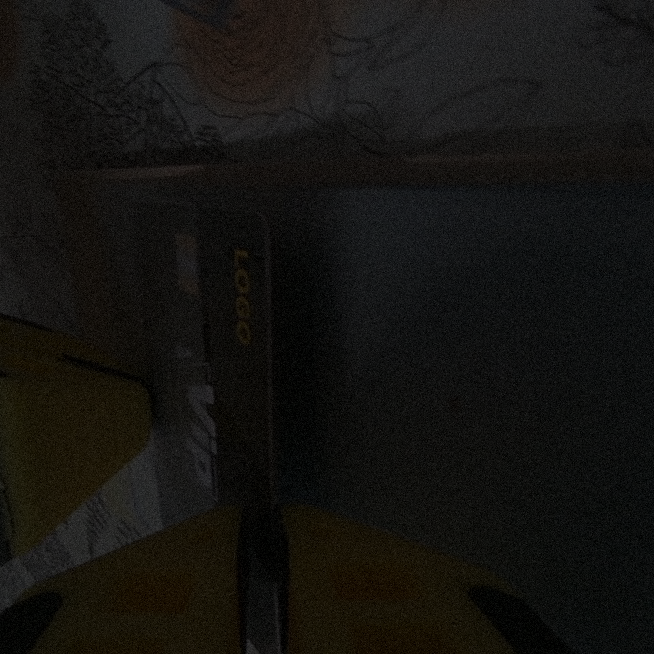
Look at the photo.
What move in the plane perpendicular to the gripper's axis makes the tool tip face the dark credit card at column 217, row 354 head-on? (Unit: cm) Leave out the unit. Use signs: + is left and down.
[+0.8, -2.7]
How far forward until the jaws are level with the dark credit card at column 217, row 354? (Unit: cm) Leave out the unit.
1.5
